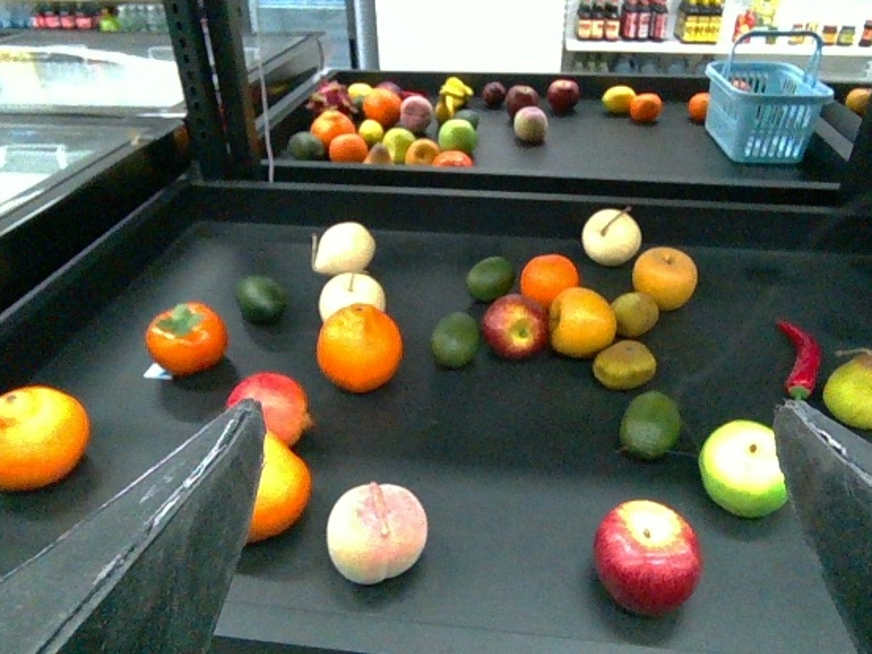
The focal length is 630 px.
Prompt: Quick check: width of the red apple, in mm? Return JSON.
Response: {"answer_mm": 82}

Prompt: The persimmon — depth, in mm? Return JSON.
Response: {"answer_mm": 733}

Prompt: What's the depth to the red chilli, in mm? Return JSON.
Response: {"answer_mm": 803}

